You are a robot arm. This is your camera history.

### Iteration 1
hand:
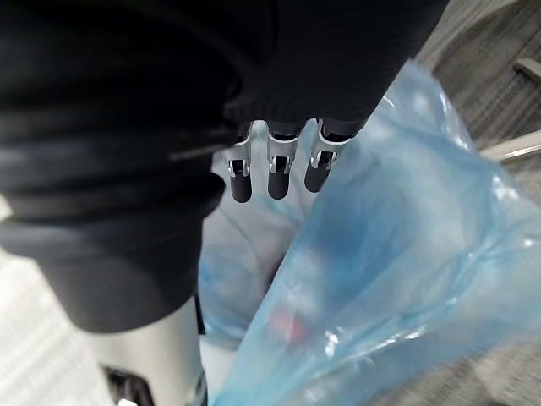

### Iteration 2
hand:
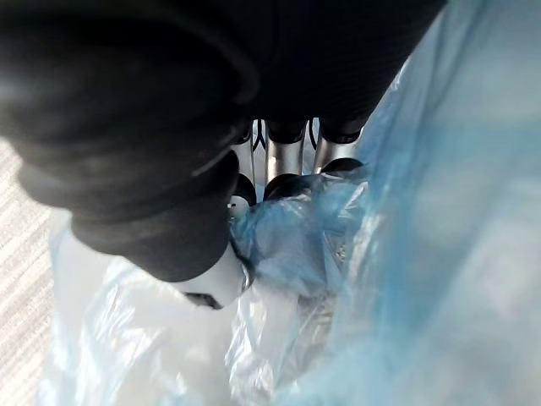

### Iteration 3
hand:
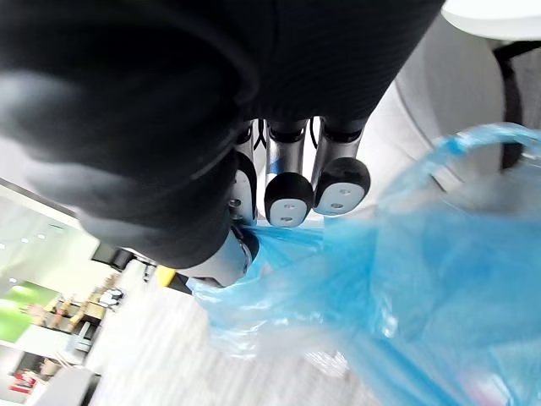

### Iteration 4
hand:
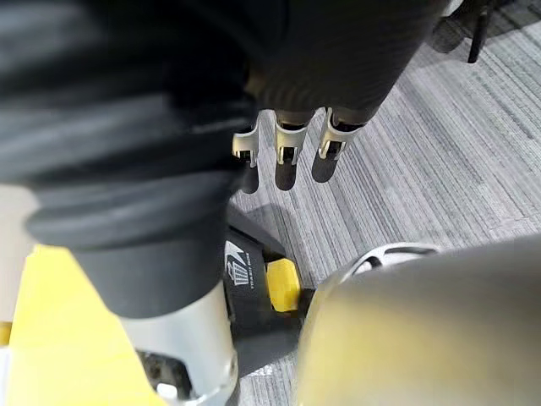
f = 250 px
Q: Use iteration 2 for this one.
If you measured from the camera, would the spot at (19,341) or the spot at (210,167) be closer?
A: The spot at (210,167).
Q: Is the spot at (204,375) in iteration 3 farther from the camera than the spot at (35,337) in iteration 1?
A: Yep.
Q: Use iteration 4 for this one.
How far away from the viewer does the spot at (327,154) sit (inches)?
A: Around 5.7 inches.
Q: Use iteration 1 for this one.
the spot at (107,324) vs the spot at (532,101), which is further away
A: The spot at (532,101).
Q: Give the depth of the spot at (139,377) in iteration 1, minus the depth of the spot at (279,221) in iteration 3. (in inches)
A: -1.9 inches.
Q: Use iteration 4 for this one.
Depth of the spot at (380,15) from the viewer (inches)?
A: Around 2.0 inches.
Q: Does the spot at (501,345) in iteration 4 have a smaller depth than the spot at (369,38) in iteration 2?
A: Nope.
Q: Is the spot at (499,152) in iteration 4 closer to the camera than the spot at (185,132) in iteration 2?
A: Nope.
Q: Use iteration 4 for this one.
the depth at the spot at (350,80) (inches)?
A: Around 2.7 inches.
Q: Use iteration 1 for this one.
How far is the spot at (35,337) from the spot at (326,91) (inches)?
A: Around 28.7 inches.
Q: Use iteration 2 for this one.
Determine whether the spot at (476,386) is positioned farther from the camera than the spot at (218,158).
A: Yep.
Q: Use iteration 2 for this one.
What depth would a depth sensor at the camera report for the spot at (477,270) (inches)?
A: Around 7.1 inches.
